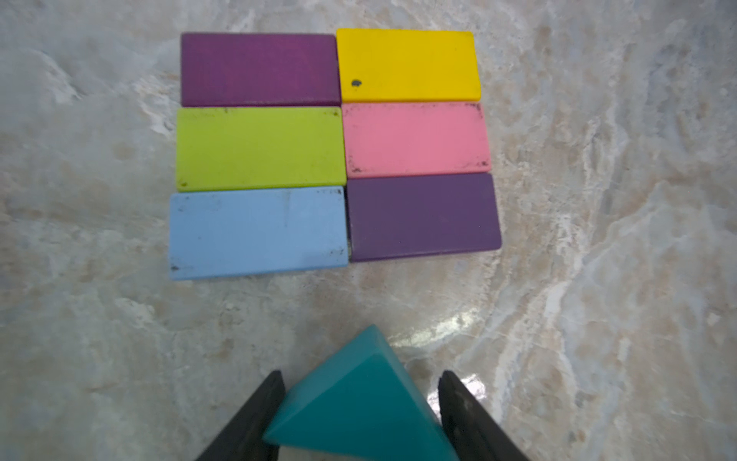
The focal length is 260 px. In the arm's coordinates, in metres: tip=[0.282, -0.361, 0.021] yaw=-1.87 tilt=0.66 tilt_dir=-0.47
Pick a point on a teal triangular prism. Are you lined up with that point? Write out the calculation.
Teal triangular prism: pixel (359, 407)
Spot straight below the gripper: (363, 380)
Gap right in the image ≈ -0.005 m
Gap up in the image ≈ 0.002 m
Image right, in the arm's axes = (cos(yaw), sin(yaw)) = (cos(-1.87), sin(-1.87)) = (-0.295, -0.956)
Image up, in the arm's axes = (-sin(yaw), cos(yaw)) = (0.956, -0.295)
Move = gap right * image right + gap up * image up = -0.005 * (-0.295, -0.956) + 0.002 * (0.956, -0.295) = (0.003, 0.004) m
New position = tip + move = (0.282, -0.361) + (0.003, 0.004) = (0.285, -0.357) m
Distance to move = sqrt(0.003^2 + 0.004^2) = 0.005 m
Lined up (within 0.02 m)? 0.005 < 0.02, so yes
